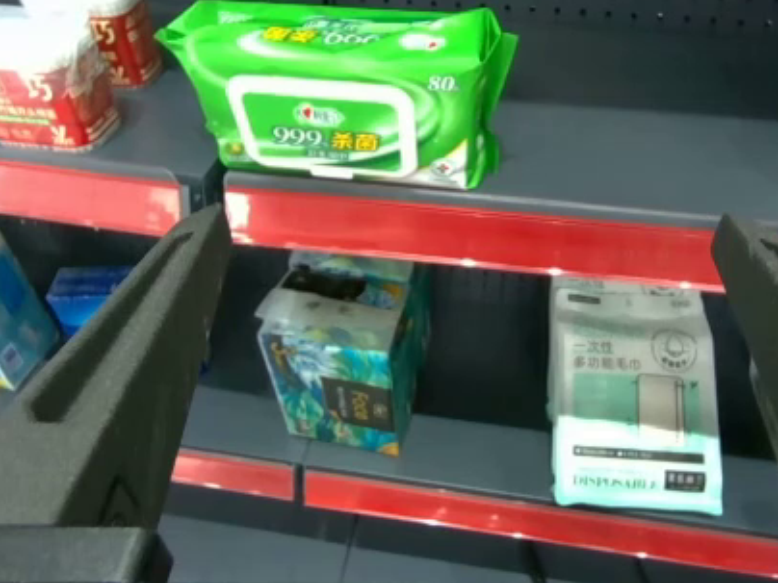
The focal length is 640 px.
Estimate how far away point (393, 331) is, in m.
0.586
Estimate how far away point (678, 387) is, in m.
0.671
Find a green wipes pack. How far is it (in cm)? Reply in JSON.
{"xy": [334, 87], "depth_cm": 36.0}
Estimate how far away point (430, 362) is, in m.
0.790
